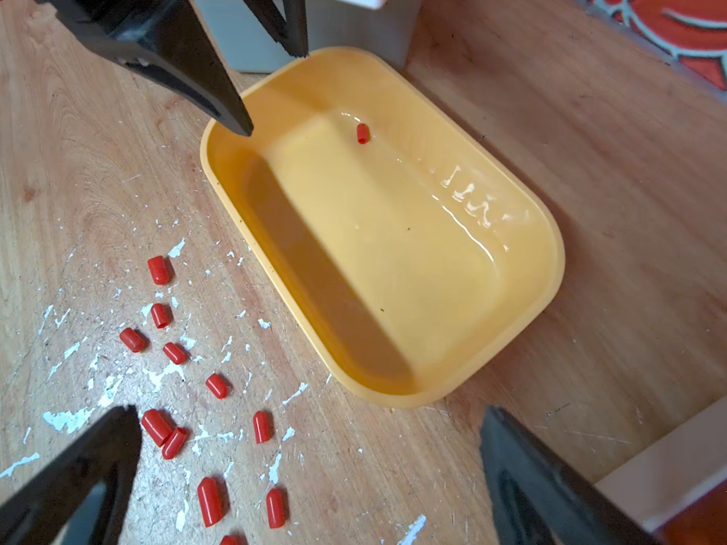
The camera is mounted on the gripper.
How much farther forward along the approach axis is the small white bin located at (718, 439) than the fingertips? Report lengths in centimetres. approx. 5 cm
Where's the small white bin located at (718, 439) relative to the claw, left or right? right
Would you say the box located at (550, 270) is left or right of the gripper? right
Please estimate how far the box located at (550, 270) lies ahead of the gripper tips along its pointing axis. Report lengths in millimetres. approx. 115 mm
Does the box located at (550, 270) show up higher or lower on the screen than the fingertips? higher
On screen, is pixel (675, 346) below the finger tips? no
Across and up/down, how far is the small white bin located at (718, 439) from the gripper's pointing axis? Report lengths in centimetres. right by 20 cm, down by 8 cm
